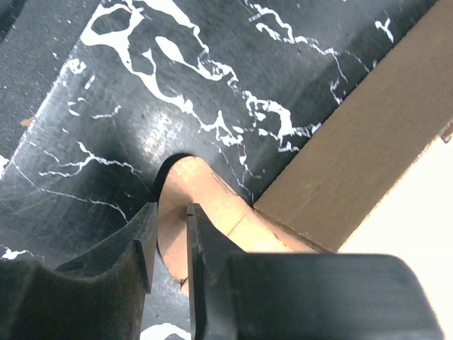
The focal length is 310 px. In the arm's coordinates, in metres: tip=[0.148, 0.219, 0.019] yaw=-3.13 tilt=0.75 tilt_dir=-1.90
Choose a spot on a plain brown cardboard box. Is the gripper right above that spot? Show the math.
Plain brown cardboard box: at (405, 106)
Where the gripper would land: (169, 207)
Error right in the picture ≈ 0.100 m
Error up in the picture ≈ 0.048 m
Picture right, in the arm's axes = (cos(yaw), sin(yaw)) = (cos(-3.13), sin(-3.13)) = (-1.000, -0.012)
Picture up, in the arm's axes = (-sin(yaw), cos(yaw)) = (0.012, -1.000)
Move = error right × picture right + error up × picture up = 0.100 × (-1.000, -0.012) + 0.048 × (0.012, -1.000) = (-0.099, -0.049) m
Goal = tip + move = (0.148, 0.219) + (-0.099, -0.049) = (0.049, 0.170) m
Length of the move = √((-0.099)² + (-0.049)²) = 0.110 m
Lined up (within 0.02 m)? 0.110 ≥ 0.02, so no
